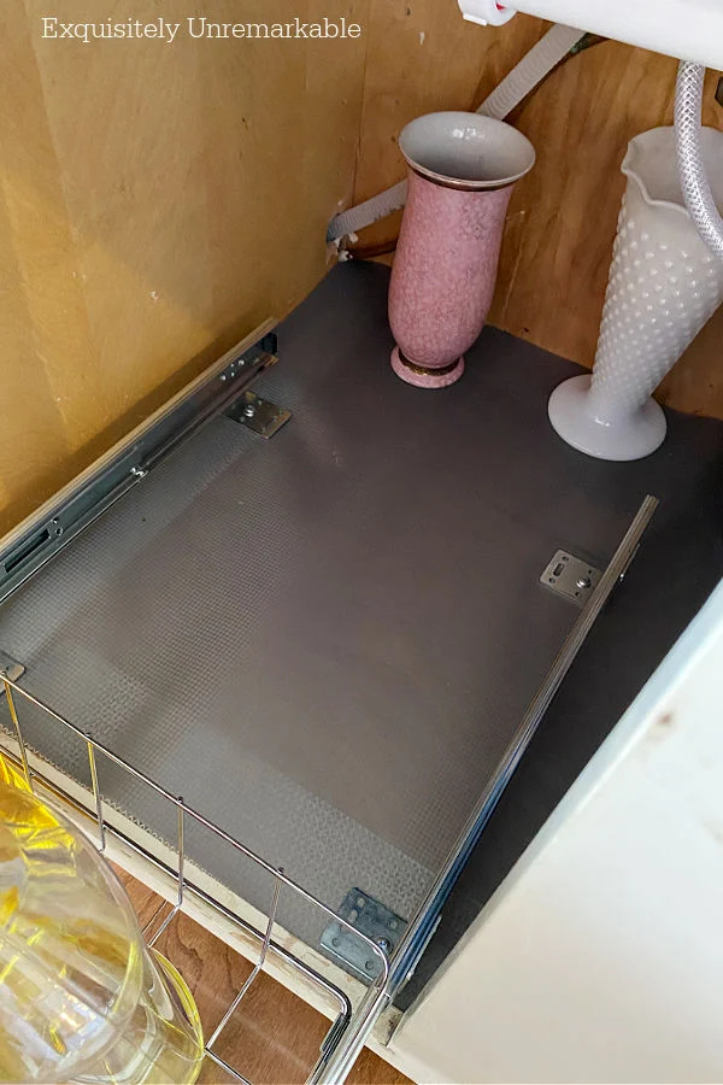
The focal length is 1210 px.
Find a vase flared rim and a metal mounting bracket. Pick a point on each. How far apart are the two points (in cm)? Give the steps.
Vase flared rim: at (466, 150), depth ≈ 91.1 cm
Metal mounting bracket: at (368, 926), depth ≈ 70.2 cm
Gap across the image ≈ 52.2 cm
Depth gap = 91.1 - 70.2 = 20.9 cm
Distance = √(gap across the image² + depth gap²) = √(52.2² + 20.9²) = 56.2 cm
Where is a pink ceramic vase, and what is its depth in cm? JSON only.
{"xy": [450, 238], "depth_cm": 87.9}
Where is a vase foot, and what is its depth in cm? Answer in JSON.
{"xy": [604, 429], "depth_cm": 94.7}
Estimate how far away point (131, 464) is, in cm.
85.8
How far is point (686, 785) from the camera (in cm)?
49.1
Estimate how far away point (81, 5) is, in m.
0.674
